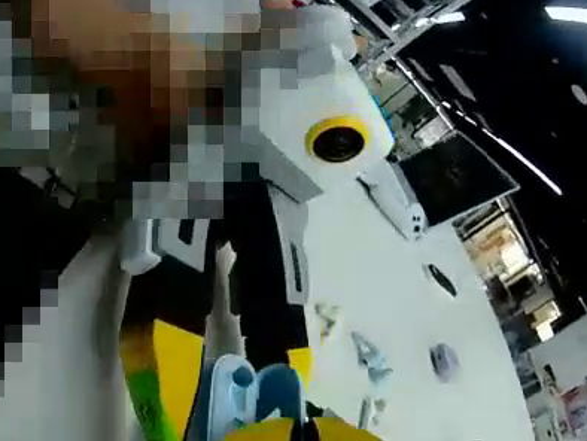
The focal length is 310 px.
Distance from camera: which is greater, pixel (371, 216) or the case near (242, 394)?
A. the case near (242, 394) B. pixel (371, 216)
B

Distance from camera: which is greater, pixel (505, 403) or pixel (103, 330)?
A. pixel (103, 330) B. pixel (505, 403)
B

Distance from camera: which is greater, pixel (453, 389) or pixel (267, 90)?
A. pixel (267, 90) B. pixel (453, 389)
B

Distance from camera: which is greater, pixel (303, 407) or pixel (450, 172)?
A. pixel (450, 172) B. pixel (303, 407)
A

